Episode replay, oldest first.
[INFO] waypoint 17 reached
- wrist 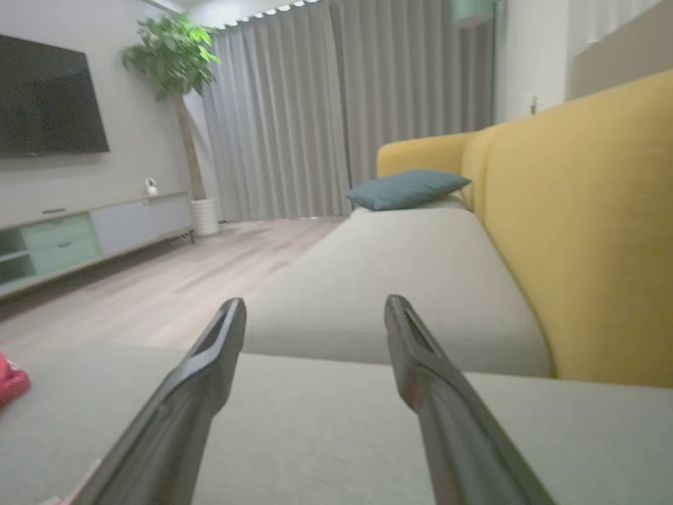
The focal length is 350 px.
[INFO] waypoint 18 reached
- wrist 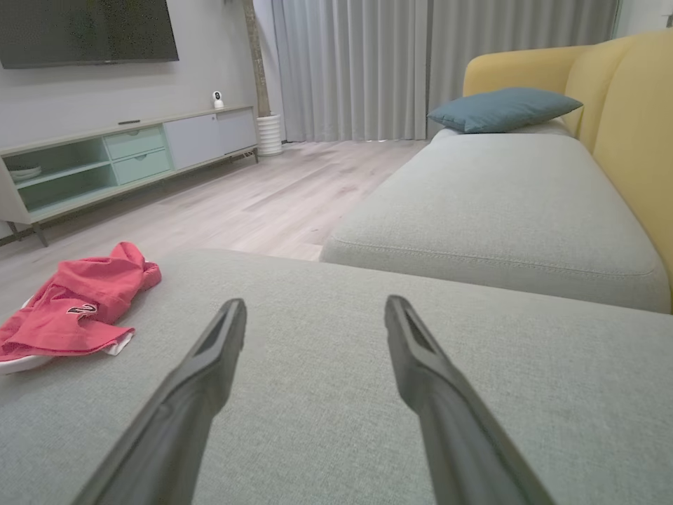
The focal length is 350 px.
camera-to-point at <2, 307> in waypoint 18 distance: 1.20 meters
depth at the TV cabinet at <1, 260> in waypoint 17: 1.77 meters
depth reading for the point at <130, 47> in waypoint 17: 2.99 meters
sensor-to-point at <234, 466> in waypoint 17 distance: 0.26 meters
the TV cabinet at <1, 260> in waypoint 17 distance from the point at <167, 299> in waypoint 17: 1.00 meters
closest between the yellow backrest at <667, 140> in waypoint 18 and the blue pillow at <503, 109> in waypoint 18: The yellow backrest
